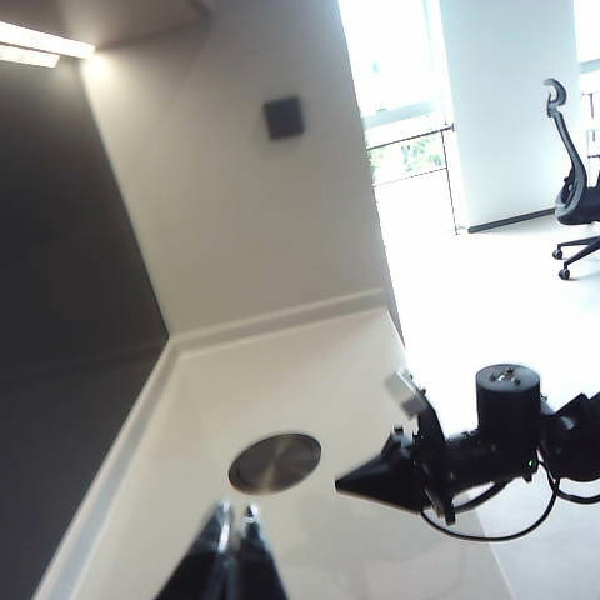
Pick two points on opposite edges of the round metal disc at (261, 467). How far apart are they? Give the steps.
Real span: about 16.5 cm
Endpoints: (229, 479), (321, 448)
Span in the image = sqrt((321 - 229)^2 + (479 - 448)^2) = 97 px
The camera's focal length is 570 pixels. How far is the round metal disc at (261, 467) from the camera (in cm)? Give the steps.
Depth = focal length * real span / span in the image = 570 * 16.5 / 97 = 97.0 cm
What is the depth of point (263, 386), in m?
1.253
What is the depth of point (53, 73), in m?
1.173
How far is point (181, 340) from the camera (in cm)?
151.5
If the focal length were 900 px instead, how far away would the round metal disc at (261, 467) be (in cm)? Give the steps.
Depth = focal length * real span / span in the image = 900 * 16.5 / 97 = 153.1 cm
